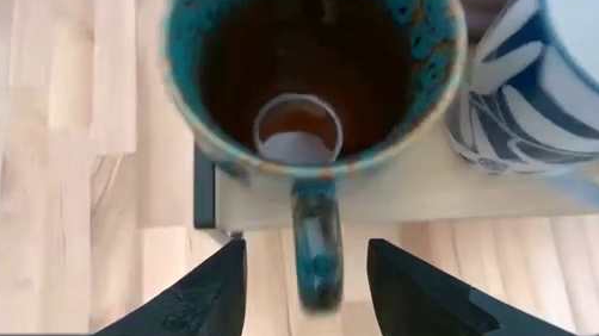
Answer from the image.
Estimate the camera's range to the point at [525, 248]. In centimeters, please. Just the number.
37.3
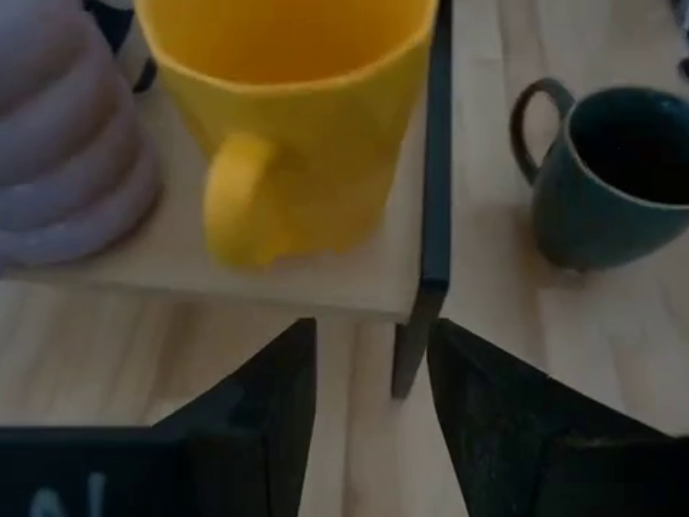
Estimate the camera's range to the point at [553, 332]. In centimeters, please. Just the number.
33.9
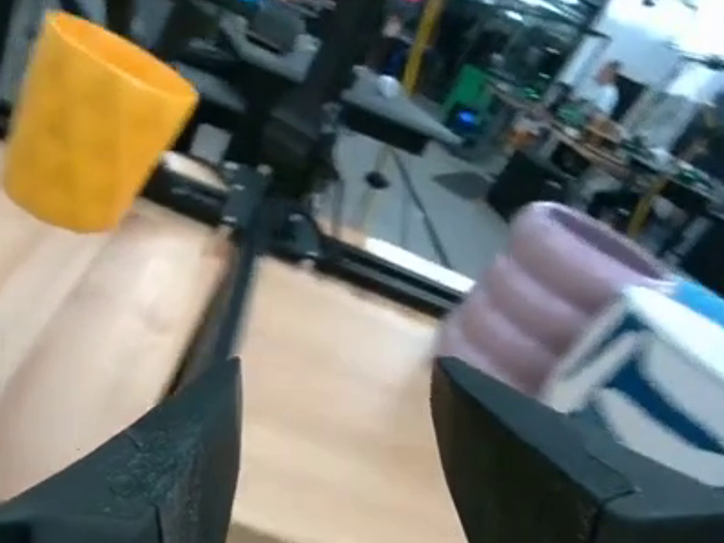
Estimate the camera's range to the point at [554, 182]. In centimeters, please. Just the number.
481.8
